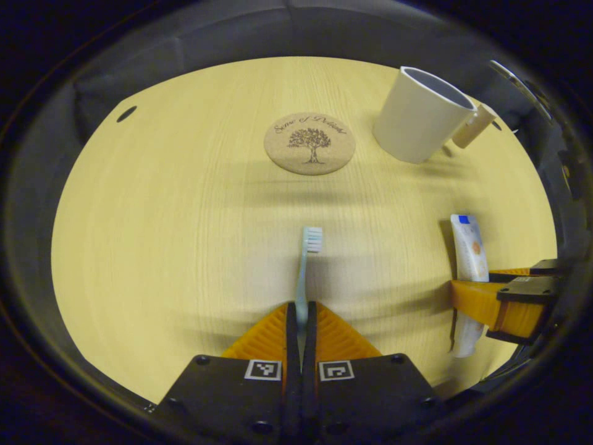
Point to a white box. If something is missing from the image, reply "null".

null

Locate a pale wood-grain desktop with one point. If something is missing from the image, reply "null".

(166,235)

